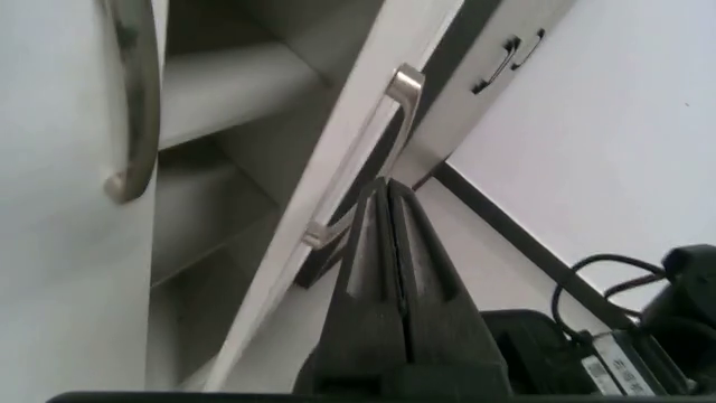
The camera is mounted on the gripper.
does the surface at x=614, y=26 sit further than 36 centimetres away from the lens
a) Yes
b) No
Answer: a)
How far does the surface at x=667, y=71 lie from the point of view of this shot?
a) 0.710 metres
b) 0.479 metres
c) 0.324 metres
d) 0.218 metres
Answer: a)
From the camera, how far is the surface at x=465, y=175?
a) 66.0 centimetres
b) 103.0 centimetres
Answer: b)
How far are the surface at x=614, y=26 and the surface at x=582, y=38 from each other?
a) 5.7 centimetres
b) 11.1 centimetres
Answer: a)
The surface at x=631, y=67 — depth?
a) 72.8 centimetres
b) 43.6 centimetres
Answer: a)
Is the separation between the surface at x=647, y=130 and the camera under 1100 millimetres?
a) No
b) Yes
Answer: b)
